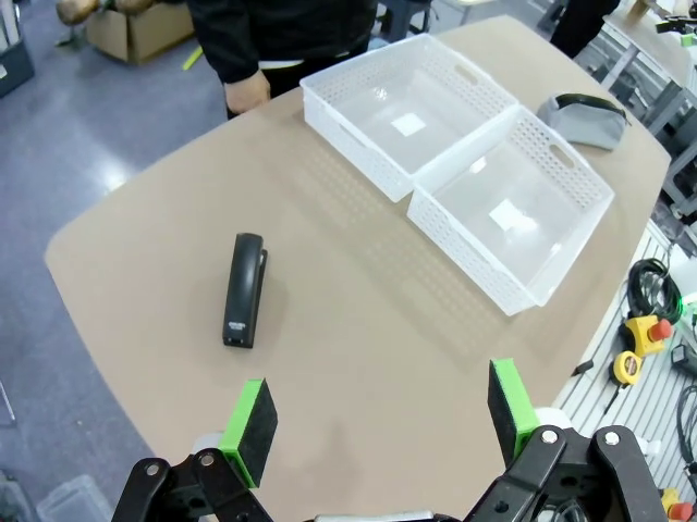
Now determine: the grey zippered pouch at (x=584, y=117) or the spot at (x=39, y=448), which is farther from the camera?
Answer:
The spot at (x=39, y=448).
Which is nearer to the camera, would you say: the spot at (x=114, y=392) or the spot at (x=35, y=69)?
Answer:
The spot at (x=114, y=392).
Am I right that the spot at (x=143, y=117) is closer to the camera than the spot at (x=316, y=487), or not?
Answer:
Nope.
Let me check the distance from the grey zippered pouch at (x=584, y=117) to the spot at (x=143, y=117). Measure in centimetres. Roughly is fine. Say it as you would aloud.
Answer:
One hundred eighty-five centimetres.
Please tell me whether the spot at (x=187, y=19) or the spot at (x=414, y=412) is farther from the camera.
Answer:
The spot at (x=187, y=19).
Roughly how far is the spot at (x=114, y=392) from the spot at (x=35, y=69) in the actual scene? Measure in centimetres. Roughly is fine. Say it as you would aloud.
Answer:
Two hundred seventy-one centimetres.
